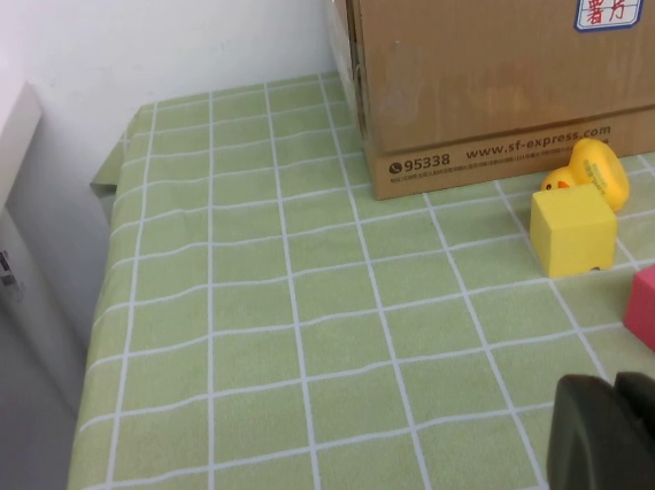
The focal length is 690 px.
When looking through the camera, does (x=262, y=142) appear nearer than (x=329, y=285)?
No

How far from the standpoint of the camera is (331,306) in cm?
40.6

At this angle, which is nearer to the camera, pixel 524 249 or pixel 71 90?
pixel 524 249

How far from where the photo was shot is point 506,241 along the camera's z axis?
16.97 inches

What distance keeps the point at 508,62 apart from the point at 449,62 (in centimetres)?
3.6

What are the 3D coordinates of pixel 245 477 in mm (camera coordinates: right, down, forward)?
(-39, 110, 327)

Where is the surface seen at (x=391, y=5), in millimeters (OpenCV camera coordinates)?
(35, -131, 381)

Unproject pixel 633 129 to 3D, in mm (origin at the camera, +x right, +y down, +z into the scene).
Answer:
(202, -77, 461)

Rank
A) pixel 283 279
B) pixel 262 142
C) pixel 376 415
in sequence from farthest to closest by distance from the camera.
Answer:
pixel 262 142
pixel 283 279
pixel 376 415

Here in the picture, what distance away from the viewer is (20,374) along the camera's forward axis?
0.773 meters

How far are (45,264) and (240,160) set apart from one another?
330mm

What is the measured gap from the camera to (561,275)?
40.1 cm

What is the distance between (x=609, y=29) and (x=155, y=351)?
32.1 centimetres

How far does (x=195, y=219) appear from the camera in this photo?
0.486m

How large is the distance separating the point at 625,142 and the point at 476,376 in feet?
0.710

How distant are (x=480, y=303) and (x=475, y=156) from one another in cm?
11.4

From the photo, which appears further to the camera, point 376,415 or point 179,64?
point 179,64

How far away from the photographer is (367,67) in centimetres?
40.3

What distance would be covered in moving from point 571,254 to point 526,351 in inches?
2.64

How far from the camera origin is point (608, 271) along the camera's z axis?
40.1cm

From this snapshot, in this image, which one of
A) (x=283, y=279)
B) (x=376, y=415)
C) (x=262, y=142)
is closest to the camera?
(x=376, y=415)

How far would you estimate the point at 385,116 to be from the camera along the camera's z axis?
42.7 cm

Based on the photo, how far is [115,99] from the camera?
0.639 meters
